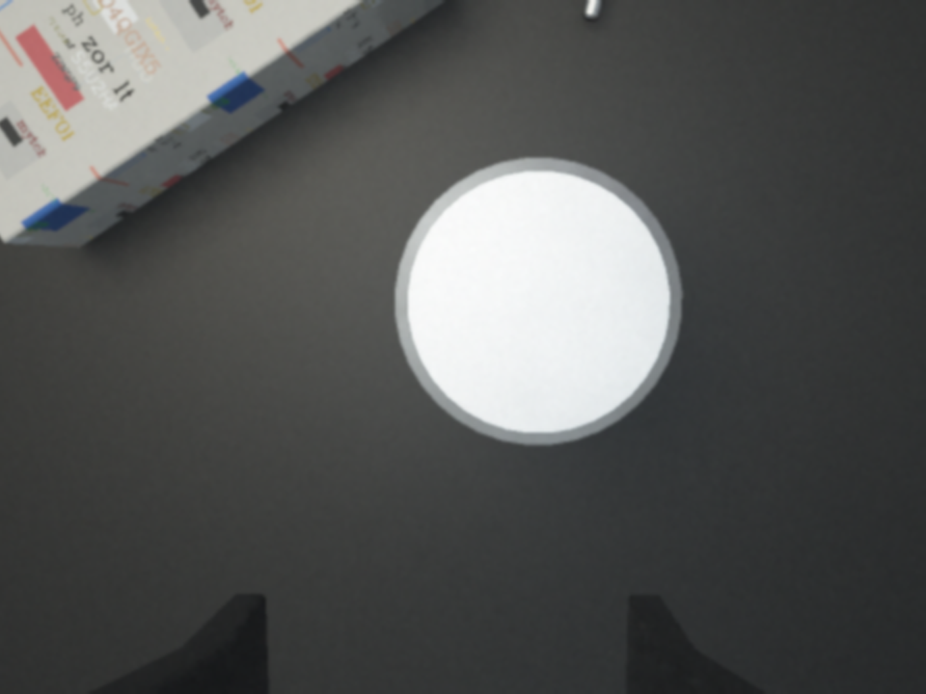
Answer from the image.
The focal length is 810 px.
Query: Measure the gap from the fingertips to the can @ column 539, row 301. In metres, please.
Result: Roughly 0.094 m.
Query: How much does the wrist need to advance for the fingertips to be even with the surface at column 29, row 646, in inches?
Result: Roughly 7.2 in.
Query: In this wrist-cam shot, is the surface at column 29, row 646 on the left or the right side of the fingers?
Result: Left.
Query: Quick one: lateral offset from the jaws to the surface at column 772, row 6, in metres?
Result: 0.110 m right.
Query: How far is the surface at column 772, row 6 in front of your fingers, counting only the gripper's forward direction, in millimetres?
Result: Roughly 186 mm.
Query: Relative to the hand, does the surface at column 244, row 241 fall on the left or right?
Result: Left.
